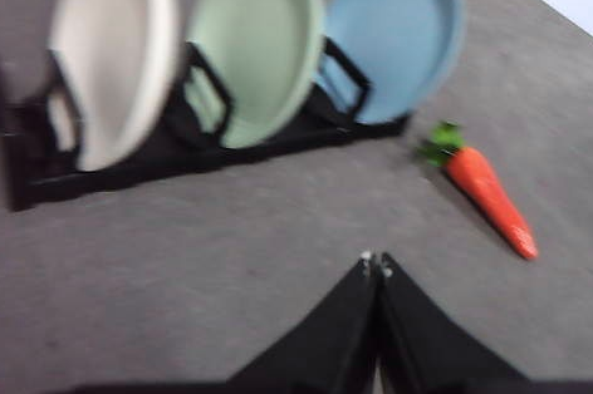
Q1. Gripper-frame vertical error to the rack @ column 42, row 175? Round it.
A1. down: 10 cm

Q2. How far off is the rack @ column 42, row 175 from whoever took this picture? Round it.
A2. 46 cm

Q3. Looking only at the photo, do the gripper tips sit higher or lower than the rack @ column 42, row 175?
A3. lower

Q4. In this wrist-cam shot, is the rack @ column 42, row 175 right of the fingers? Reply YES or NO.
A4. NO

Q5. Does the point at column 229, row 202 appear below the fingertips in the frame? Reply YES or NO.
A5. NO

